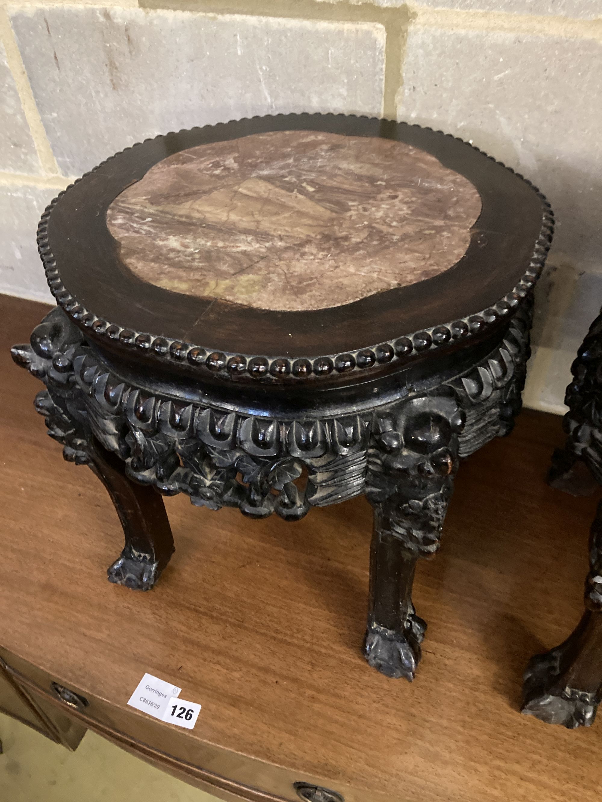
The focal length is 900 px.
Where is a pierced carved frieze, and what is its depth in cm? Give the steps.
Location: (278, 444)
Edges: (37, 408), (502, 432)
Size in pixels = √((502 − 37)² + (432 − 408)²) = 466 px
Actual size ≈ 35.2 cm
Depth = focal length × actual size ÷ size in pixels = 900 × 35.2 ÷ 466 = 68.0 cm
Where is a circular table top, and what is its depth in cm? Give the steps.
Location: (295, 247)
Edges: (42, 255), (548, 235)
Size in pixels = √((548 − 42)² + (255 − 235)²) = 506 px
Actual size ≈ 41.2 cm
Depth = focal length × actual size ÷ size in pixels = 900 × 41.2 ÷ 506 = 73.3 cm
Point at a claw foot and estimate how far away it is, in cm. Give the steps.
Location: (395, 649)
Edges: (367, 663), (425, 629)
Size in pixels = √((425 − 367)² + (663 − 629)²) = 67 px
Actual size ≈ 6.4 cm
Depth = focal length × actual size ÷ size in pixels = 900 × 6.4 ÷ 67 = 86.0 cm
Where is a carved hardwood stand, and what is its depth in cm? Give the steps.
Location: (286, 387)
Edges: (21, 363), (522, 379)
Size in pixels = √((522 − 21)² + (379 − 363)²) = 501 px
Actual size ≈ 37.8 cm
Depth = focal length × actual size ÷ size in pixels = 900 × 37.8 ÷ 501 = 67.9 cm
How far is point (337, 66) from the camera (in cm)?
95.5
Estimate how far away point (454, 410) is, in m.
0.659
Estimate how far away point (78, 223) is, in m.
0.779
